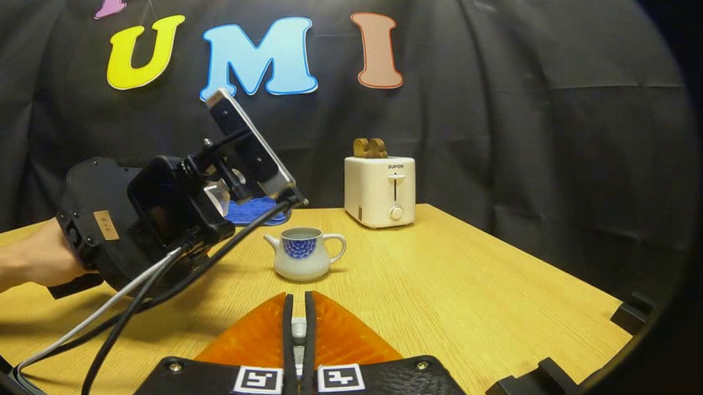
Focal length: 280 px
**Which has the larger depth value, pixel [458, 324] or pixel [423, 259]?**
pixel [423, 259]

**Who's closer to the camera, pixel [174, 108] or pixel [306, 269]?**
pixel [306, 269]

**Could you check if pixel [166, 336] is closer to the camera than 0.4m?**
yes

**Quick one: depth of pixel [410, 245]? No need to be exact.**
0.48m

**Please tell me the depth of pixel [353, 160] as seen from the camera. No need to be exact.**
0.64m

